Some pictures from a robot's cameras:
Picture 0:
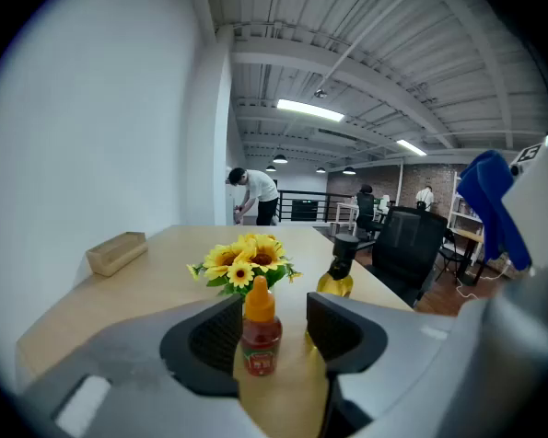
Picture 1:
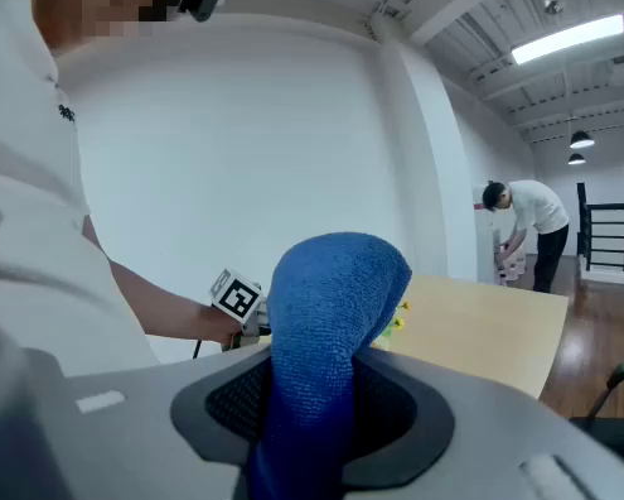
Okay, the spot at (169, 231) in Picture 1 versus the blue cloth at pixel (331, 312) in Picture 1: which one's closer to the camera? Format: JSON {"answer": "blue cloth at pixel (331, 312) in Picture 1"}
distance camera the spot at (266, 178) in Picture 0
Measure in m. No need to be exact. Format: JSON {"answer_m": 2.08}
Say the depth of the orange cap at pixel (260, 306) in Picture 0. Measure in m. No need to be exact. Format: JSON {"answer_m": 0.13}
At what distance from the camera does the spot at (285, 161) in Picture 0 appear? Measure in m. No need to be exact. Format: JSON {"answer_m": 4.41}
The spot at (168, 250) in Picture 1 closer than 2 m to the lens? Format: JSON {"answer": true}
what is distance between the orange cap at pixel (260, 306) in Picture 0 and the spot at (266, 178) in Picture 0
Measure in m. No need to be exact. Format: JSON {"answer_m": 2.07}
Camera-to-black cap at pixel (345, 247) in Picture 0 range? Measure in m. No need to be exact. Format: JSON {"answer_m": 0.17}
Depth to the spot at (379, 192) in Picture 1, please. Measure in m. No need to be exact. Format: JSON {"answer_m": 1.21}
